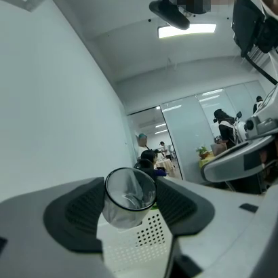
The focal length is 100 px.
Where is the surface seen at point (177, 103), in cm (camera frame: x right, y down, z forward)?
(102.5, -92.3, 252.9)

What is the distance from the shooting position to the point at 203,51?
6.666 feet

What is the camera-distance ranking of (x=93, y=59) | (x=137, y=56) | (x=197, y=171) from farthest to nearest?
1. (x=197, y=171)
2. (x=137, y=56)
3. (x=93, y=59)

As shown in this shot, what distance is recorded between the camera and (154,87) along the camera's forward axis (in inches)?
99.35

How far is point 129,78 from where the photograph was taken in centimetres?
258.3

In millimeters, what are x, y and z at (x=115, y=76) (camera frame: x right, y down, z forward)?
(-602, -1637, 2351)

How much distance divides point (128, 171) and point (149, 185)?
0.086ft

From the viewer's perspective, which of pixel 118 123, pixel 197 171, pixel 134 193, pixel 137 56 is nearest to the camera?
pixel 134 193

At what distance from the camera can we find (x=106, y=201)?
0.292 feet

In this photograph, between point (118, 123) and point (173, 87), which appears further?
point (173, 87)

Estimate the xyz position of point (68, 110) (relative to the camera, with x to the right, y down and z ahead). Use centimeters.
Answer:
(-41.0, -16.3, 50.1)

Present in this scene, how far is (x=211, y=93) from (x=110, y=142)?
303.2 cm

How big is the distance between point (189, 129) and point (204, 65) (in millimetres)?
2148

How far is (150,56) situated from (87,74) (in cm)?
198.1

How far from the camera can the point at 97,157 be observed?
72.6 cm

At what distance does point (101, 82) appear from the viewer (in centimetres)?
124.1

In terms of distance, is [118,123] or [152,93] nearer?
[118,123]

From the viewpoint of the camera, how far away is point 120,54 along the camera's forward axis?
1798mm

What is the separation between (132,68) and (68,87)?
7.688 feet

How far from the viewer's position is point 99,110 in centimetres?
97.6

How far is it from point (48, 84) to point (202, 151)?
251.8 centimetres

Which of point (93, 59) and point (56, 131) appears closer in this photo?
point (56, 131)

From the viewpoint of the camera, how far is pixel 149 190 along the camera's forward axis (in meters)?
0.101
